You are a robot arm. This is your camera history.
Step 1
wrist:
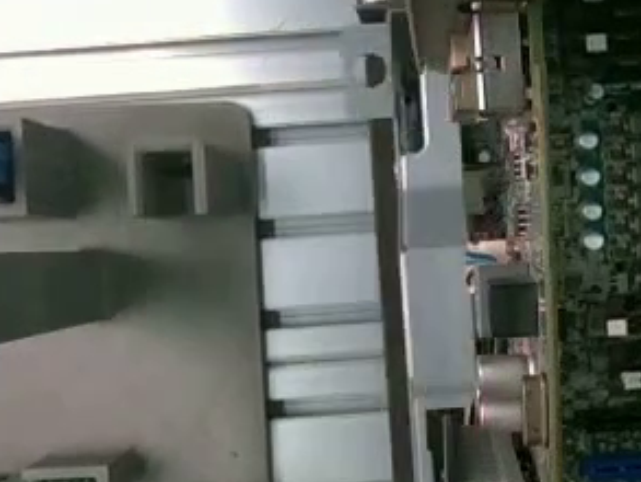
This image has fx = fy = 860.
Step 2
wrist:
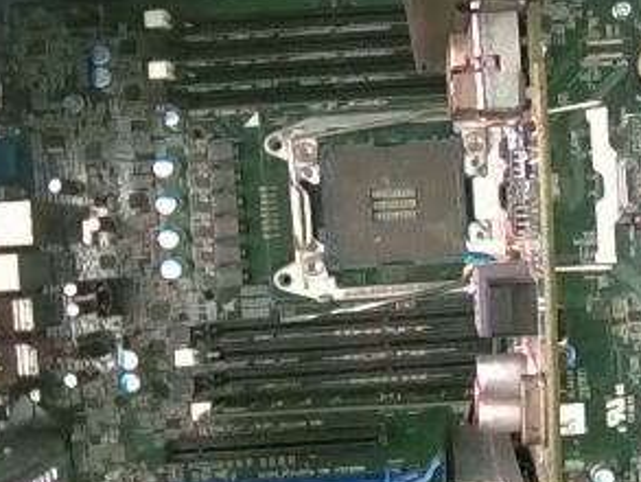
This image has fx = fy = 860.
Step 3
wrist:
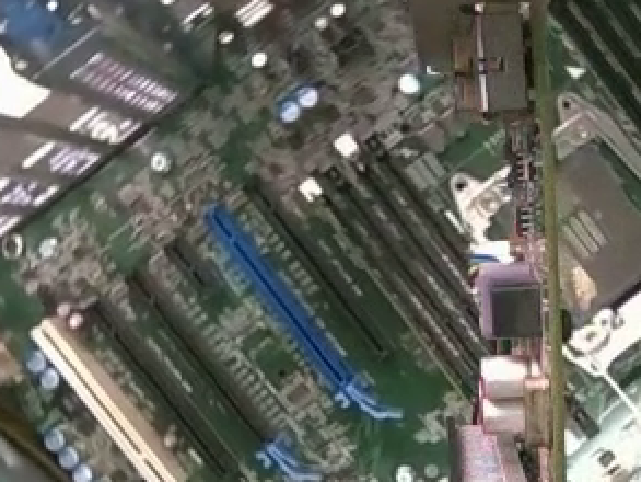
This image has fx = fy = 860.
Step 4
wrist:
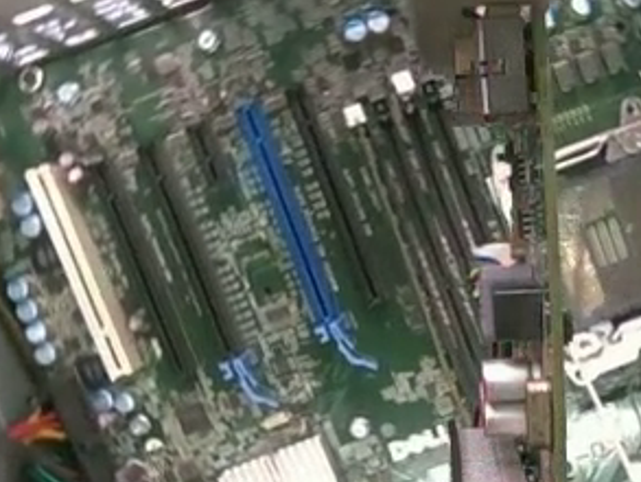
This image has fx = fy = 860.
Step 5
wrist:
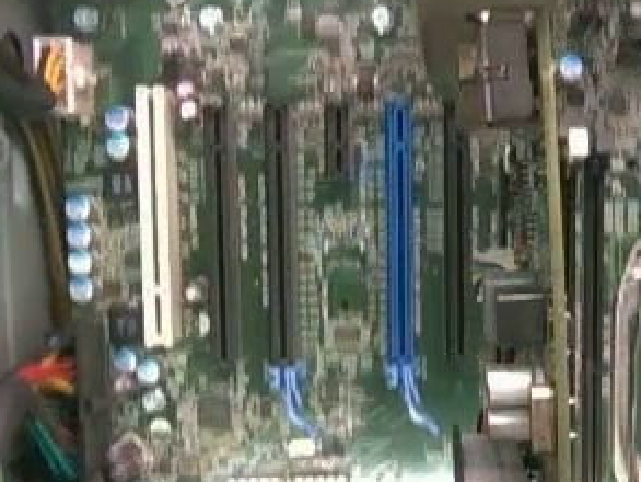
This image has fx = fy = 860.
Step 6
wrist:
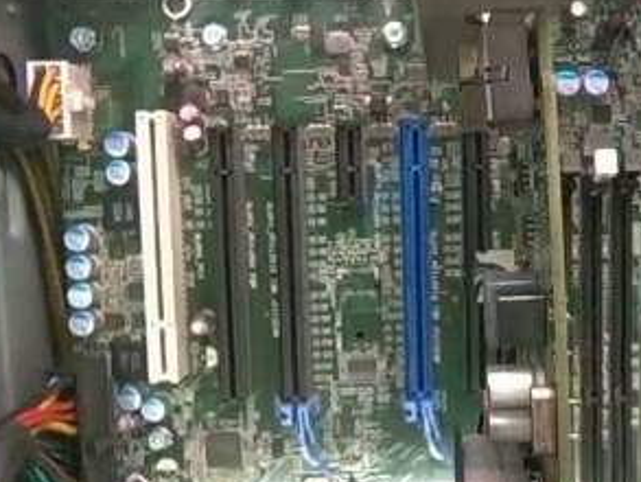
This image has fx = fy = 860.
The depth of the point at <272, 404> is 294 mm.
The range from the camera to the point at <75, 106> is 277 mm.
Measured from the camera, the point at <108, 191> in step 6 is 294 mm away.
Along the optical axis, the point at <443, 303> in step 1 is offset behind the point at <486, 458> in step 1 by 80 mm.
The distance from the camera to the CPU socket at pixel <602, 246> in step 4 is 335 mm.
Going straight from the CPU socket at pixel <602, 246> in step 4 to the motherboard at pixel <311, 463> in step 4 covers 145 mm.
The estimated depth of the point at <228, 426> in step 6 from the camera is 296 mm.
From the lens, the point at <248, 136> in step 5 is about 308 mm away.
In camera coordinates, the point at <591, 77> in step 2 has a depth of 345 mm.
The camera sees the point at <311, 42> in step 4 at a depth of 347 mm.
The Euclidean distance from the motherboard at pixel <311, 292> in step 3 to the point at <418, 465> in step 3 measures 85 mm.
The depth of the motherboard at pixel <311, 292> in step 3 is 361 mm.
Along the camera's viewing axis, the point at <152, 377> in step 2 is 372 mm out.
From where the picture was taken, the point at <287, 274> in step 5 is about 305 mm away.
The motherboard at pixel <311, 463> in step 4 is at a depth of 345 mm.
